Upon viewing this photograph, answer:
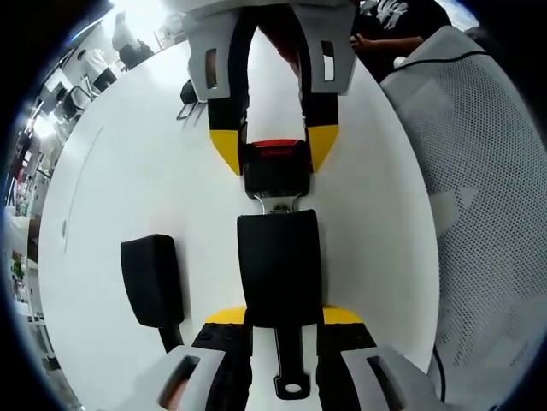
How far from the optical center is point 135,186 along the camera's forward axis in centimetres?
15.4

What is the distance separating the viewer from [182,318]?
0.116 m

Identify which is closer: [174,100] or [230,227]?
[230,227]

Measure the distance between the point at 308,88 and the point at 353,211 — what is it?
0.318ft

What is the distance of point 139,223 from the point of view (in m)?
0.142

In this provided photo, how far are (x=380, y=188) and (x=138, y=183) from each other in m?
0.249

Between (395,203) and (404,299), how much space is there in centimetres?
8.5

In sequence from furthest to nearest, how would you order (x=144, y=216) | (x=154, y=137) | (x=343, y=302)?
(x=154, y=137)
(x=144, y=216)
(x=343, y=302)

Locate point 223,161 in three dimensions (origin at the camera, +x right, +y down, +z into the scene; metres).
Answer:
(-0.053, -0.051, 0.154)

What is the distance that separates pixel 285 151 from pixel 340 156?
0.054 m

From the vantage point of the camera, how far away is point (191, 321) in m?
0.119

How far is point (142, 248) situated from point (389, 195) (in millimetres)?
209

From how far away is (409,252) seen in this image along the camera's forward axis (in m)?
0.126

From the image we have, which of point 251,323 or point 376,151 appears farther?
point 376,151

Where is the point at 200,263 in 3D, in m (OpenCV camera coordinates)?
(-0.065, 0.036, 0.131)

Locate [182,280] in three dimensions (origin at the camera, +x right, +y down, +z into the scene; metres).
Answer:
(-0.083, 0.052, 0.128)

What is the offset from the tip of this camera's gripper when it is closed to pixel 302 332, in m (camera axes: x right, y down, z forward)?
(0.010, 0.019, -0.011)

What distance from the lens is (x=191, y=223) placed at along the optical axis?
0.140 metres

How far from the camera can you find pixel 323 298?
12.2 centimetres

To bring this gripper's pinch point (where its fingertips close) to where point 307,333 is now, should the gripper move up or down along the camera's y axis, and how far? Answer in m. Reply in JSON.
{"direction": "down", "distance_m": 0.028}

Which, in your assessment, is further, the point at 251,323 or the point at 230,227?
the point at 230,227

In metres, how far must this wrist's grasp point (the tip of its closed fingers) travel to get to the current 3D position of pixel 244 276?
0.038

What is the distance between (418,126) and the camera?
0.166 meters

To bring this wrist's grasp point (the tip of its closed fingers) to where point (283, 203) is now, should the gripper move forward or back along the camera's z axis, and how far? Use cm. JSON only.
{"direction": "forward", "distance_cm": 2.0}

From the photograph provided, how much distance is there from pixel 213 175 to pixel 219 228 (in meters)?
0.048

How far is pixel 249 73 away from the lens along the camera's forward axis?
0.632ft

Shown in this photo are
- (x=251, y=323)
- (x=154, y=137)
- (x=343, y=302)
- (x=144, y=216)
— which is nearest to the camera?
(x=251, y=323)
